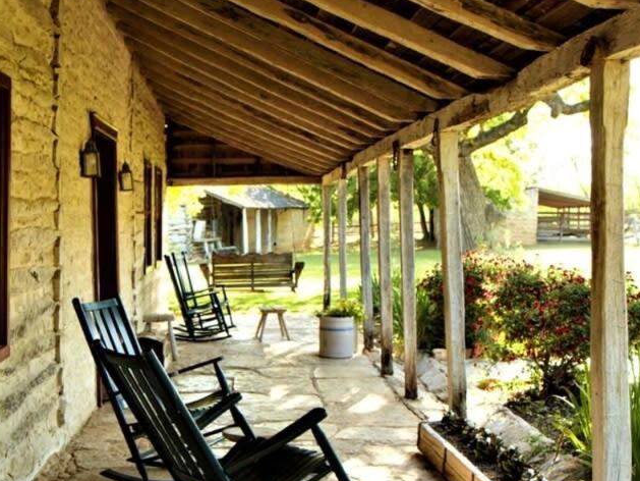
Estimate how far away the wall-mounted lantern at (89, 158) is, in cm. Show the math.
Edges: (90, 137), (92, 179)
True size: about 28.9 cm
Apparent size = sqrt((92 - 90)^2 + (179 - 137)^2) = 42 px
Focal length: about 760 px
Distance = focal length * true size / apparent size = 760 * 28.9 / 42 = 523.0 cm
